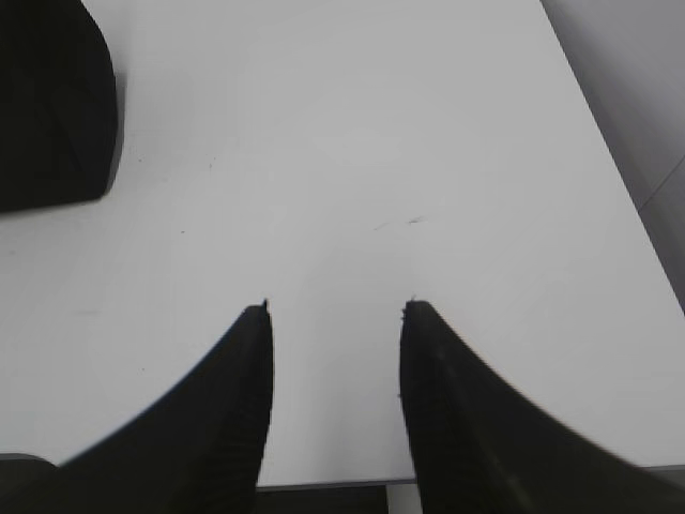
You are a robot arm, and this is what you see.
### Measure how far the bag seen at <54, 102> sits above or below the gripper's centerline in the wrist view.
Offset is 1.0 cm up.

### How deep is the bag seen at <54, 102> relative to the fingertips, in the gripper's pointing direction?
Approximately 26.0 cm.

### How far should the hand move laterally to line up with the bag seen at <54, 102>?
Looks like 18.3 cm left.

